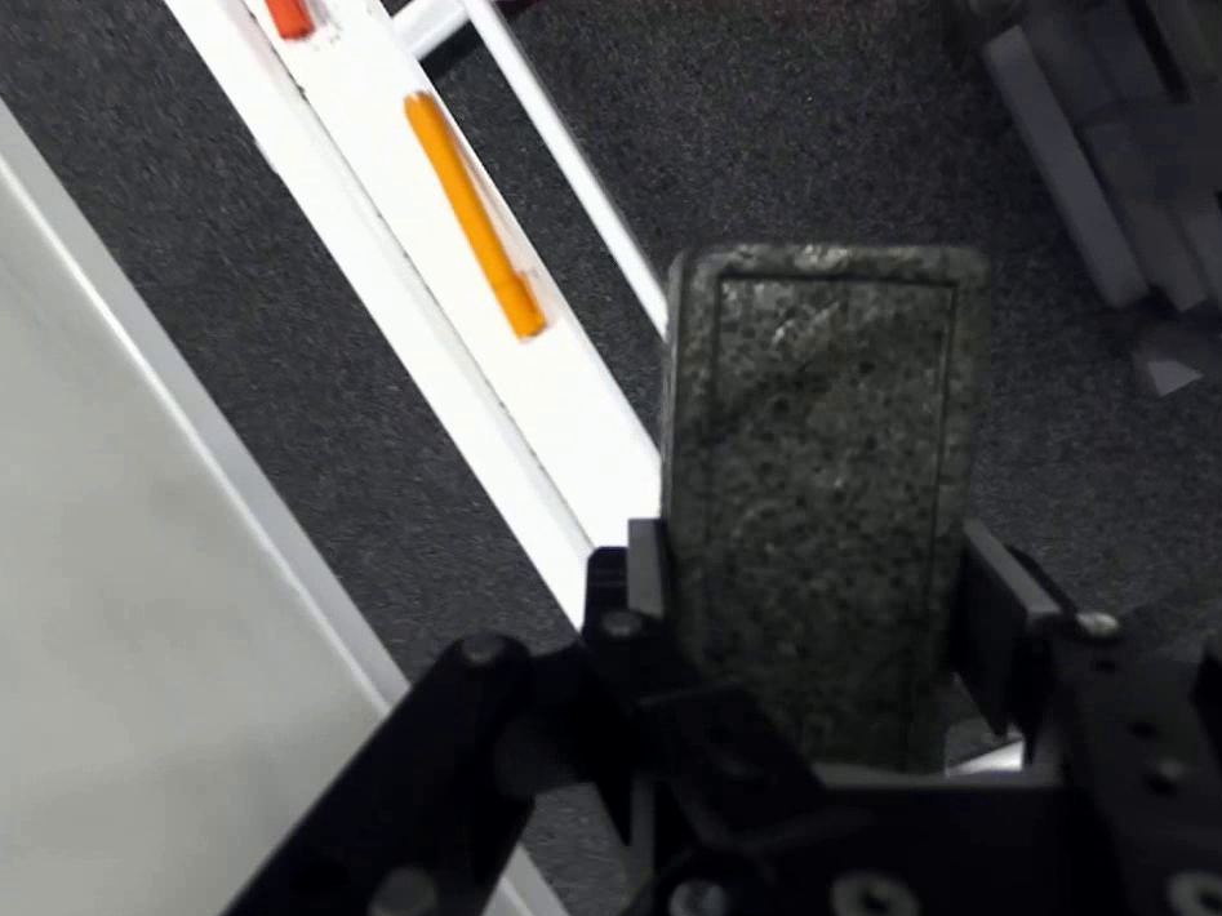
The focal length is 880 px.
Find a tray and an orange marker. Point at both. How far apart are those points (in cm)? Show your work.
Tray: at (577, 412), depth ≈ 50.3 cm
Orange marker: at (474, 212), depth ≈ 47.0 cm
Offset across the image ≈ 11.7 cm
Depth offset = 50.3 − 47.0 = 3.3 cm
Distance = √(offset across the image² + depth offset²) = √(11.7² + 3.3²) = 12.2 cm
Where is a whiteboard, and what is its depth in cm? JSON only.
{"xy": [72, 516], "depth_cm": 25.0}
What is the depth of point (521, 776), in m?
0.118
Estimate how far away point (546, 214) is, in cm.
125.0
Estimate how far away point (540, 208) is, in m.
1.249
